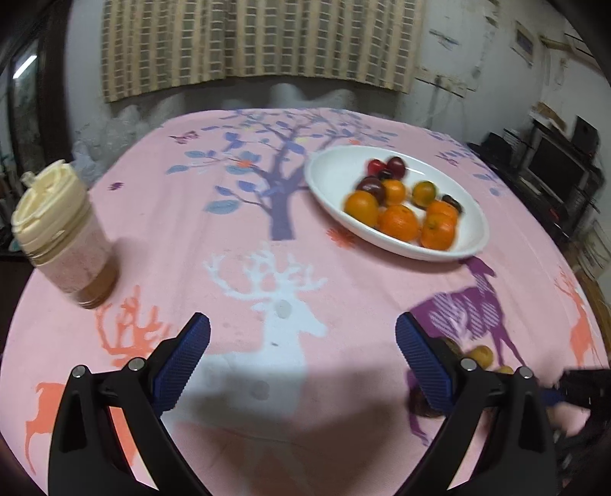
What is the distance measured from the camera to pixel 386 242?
0.651ft

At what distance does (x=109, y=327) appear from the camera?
0.146m

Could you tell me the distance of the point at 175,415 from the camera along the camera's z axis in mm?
112

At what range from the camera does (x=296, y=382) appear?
14.2 cm

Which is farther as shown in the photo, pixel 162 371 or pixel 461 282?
pixel 461 282

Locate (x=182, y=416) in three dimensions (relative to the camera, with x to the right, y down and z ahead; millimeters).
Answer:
(-80, 110, 113)

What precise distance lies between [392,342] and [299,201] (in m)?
0.186

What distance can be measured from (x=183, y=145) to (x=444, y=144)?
2.239 ft

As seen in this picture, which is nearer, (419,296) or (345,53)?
(419,296)

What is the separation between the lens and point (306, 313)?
0.592 ft

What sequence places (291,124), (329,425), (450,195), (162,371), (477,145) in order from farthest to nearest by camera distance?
1. (477,145)
2. (291,124)
3. (450,195)
4. (329,425)
5. (162,371)

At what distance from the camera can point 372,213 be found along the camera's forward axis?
0.224m

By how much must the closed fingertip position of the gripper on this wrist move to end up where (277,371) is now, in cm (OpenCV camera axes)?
(-1.7, 4.8, 1.6)

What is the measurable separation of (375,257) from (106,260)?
0.850 ft

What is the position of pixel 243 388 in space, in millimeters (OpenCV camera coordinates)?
(-39, 92, 135)

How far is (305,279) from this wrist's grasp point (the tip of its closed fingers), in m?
0.072

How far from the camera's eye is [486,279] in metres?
0.217

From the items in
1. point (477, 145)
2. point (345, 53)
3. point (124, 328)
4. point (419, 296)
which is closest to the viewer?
point (124, 328)

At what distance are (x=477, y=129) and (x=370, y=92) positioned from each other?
2.404ft

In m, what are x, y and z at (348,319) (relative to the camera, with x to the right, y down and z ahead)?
(0.037, 0.054, 0.179)

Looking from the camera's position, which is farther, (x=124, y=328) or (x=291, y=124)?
(x=291, y=124)

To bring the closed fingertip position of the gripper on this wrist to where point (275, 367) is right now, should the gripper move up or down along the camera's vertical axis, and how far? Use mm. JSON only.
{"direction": "down", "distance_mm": 46}

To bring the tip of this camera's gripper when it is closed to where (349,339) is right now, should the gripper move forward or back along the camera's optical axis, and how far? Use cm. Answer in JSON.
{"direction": "forward", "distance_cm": 3.7}

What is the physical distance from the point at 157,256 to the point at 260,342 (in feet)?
0.446

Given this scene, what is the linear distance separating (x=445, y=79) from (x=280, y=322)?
1.364 m

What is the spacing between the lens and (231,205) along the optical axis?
265 mm

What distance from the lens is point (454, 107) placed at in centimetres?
90.3
